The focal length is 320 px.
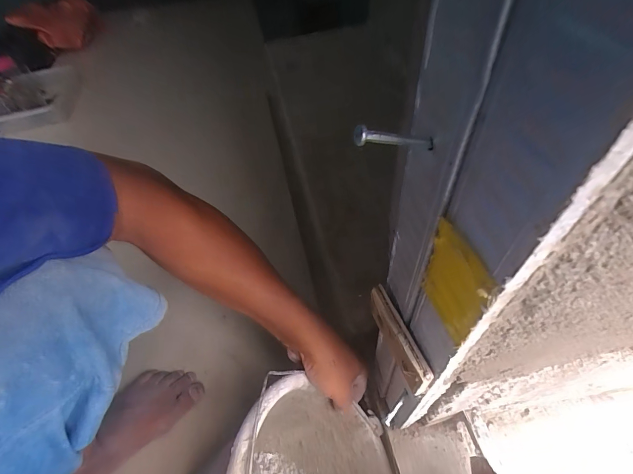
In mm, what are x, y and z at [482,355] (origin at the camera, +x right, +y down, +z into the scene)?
(85, 61, 166)

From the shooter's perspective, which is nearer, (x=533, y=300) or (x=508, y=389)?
(x=533, y=300)

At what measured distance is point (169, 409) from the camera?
47.6 centimetres

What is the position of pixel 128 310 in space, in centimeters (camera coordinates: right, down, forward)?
(-16.2, 6.4, 27.9)

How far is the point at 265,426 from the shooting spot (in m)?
0.38

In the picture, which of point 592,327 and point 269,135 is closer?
point 592,327

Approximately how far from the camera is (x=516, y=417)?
0.37 meters

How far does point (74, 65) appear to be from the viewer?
1184 millimetres

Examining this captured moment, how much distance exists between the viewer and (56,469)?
281 mm

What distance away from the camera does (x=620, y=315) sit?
0.488 feet

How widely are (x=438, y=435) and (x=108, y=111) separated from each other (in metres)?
1.34

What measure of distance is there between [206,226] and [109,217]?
8.0 cm

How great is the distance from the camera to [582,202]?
70 mm

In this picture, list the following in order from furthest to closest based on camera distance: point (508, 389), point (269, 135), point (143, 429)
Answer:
point (269, 135)
point (143, 429)
point (508, 389)

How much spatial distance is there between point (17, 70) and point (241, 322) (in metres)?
1.28

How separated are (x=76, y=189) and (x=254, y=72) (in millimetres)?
890

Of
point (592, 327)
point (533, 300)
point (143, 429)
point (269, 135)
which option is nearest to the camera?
point (533, 300)

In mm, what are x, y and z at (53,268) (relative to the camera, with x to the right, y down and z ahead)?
(-176, 21, 216)

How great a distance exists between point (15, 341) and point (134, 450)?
0.34 m

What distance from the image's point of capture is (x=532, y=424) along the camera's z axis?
1.223ft

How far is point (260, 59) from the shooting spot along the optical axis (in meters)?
0.91

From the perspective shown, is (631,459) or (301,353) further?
(631,459)

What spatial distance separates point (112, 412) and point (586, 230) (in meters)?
0.57
